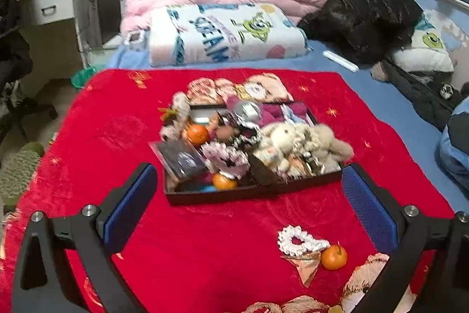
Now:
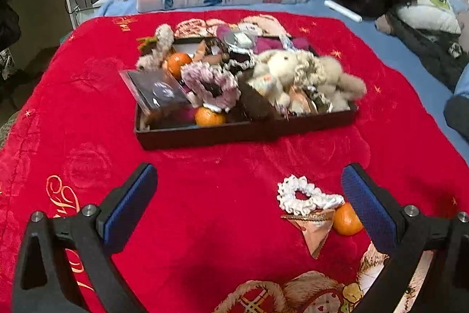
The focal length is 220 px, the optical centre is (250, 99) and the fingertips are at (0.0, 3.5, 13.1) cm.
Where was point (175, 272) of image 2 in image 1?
[197, 300]
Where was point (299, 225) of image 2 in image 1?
[294, 262]
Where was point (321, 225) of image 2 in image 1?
[310, 262]
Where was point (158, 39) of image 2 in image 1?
[177, 110]
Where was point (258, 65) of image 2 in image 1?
[263, 139]
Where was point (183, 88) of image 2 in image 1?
[201, 156]
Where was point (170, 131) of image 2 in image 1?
[194, 193]
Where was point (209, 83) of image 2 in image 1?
[225, 160]
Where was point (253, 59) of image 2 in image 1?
[259, 134]
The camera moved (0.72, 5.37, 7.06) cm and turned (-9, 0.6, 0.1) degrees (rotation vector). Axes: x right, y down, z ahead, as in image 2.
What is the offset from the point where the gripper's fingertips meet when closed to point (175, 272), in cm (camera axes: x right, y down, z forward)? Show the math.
Match in image 1: (197, 300)
Lens distortion: too large to triangulate
Depth ≈ 15.2 cm
Right of the camera ≈ -7.1 cm
Down from the camera ≈ 16.5 cm
From the fingertips = (right, down, depth) - fingertips = (-7.1, 16.5, 15.2) - (0.0, 3.5, 13.1) = (-7.1, 13.0, 2.1) cm
Between the fingers? no
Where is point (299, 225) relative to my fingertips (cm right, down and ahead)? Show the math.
Match in image 1: (294, 262)
Lens distortion: too large to triangulate
Depth ≈ 19.4 cm
Right of the camera ≈ 5.0 cm
Down from the camera ≈ 12.9 cm
From the fingertips = (right, down, depth) - fingertips = (5.0, 12.9, 19.4) - (0.0, 3.5, 13.1) = (5.0, 9.4, 6.3) cm
Between the fingers? no
